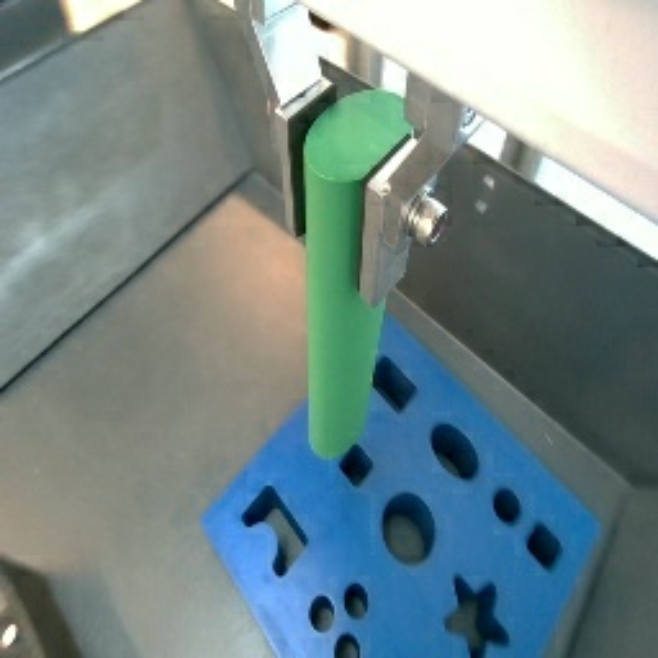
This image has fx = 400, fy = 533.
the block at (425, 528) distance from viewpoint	34 cm
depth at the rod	14 cm
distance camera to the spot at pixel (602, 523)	36 cm
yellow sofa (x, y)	not in frame
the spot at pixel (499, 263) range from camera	39 cm
